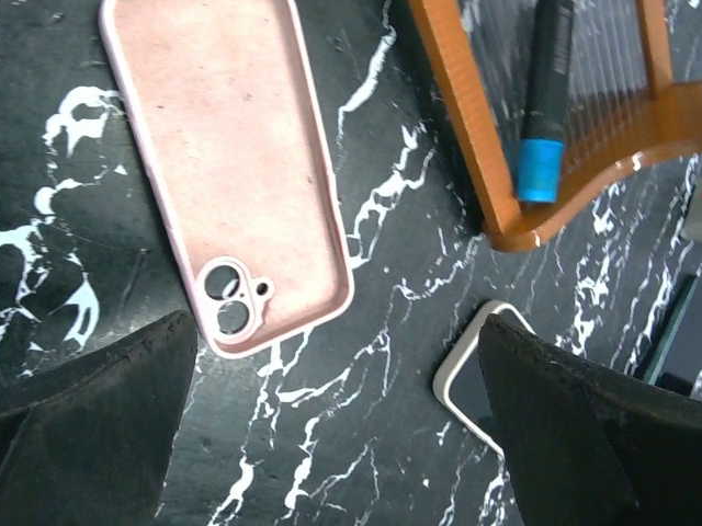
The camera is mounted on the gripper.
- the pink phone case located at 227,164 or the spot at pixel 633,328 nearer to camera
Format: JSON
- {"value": "pink phone case located at 227,164"}
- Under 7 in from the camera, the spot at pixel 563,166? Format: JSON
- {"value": false}
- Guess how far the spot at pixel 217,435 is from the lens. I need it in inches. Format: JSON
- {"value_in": 8.8}
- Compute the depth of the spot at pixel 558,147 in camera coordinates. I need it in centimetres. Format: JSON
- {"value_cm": 25.5}
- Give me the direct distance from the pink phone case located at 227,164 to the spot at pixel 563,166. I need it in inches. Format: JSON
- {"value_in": 7.8}
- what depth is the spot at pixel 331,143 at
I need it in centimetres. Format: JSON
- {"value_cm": 22.6}
